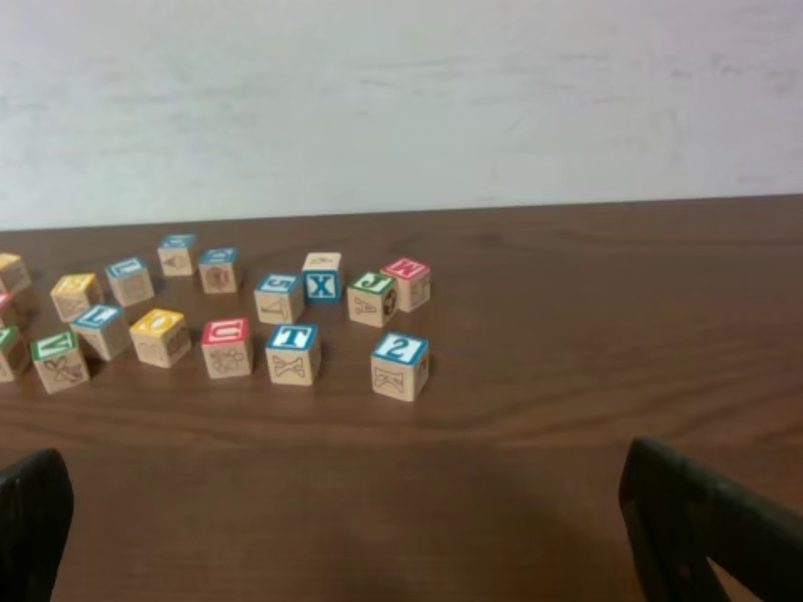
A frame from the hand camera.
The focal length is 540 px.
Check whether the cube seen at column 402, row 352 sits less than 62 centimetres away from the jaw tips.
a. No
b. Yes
b.
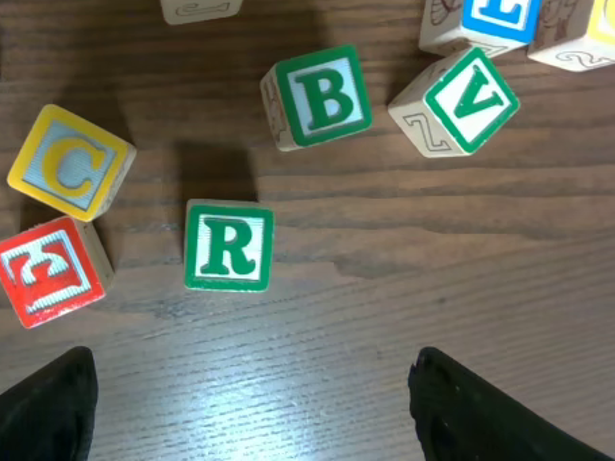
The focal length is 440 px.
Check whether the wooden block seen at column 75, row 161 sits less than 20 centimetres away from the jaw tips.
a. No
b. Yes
b.
